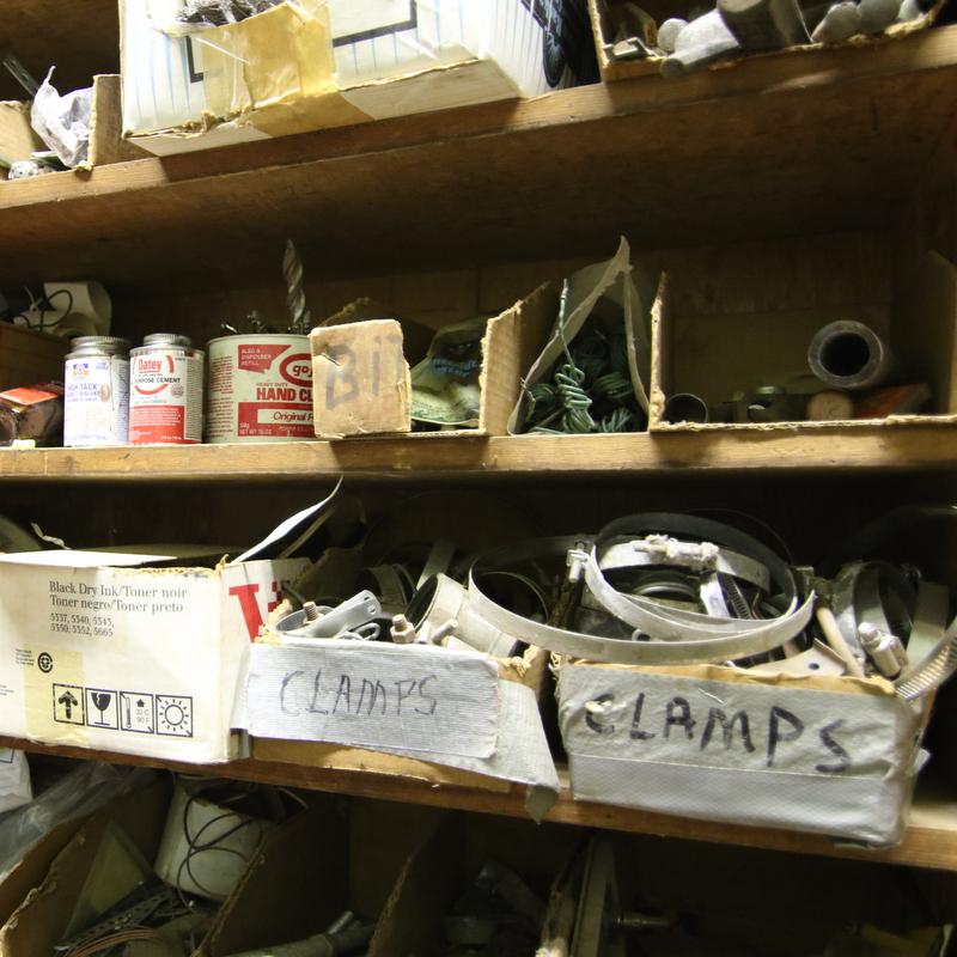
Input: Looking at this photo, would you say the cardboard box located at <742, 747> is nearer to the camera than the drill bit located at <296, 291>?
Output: yes
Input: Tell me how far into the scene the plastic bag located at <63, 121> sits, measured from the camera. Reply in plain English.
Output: 110.7 centimeters from the camera.
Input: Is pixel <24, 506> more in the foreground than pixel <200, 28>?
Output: no
